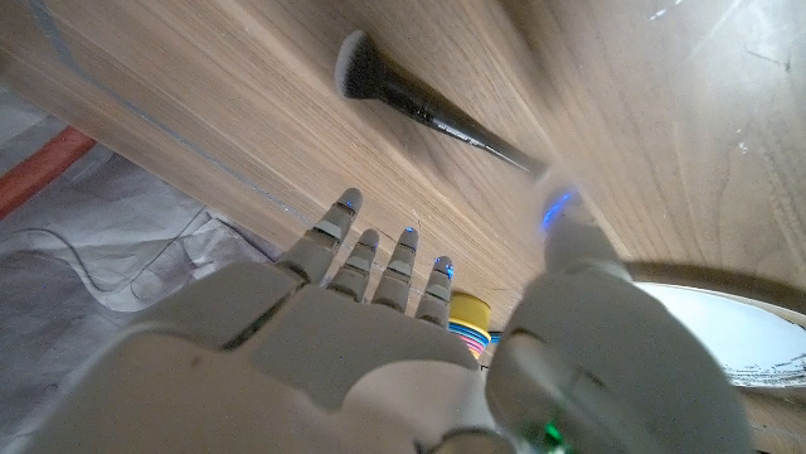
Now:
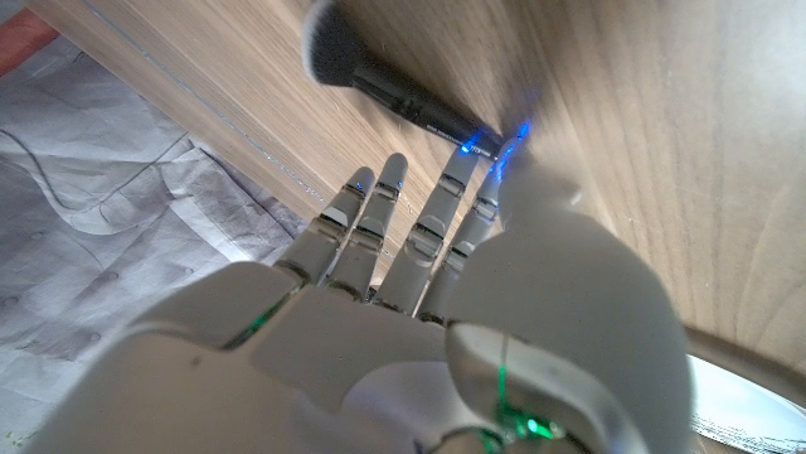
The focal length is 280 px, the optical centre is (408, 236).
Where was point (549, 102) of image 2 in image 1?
[514, 103]
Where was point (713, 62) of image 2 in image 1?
[604, 56]
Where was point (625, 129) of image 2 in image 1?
[568, 109]
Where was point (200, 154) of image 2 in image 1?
[217, 223]
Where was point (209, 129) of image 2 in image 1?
[228, 196]
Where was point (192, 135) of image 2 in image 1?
[209, 208]
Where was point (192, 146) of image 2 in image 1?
[209, 218]
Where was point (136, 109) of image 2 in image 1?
[160, 193]
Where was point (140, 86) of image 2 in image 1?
[166, 171]
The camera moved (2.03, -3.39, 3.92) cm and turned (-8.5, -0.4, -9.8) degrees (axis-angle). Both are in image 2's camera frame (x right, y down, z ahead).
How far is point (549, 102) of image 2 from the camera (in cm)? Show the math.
Same point in image 1: (514, 103)
Lens distortion: small, but non-square pixels can throw off triangulation
Depth by eye ≈ 11.1 cm
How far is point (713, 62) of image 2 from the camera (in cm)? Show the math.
Same point in image 1: (604, 56)
Lens distortion: small, but non-square pixels can throw off triangulation
Depth by eye ≈ 7.8 cm
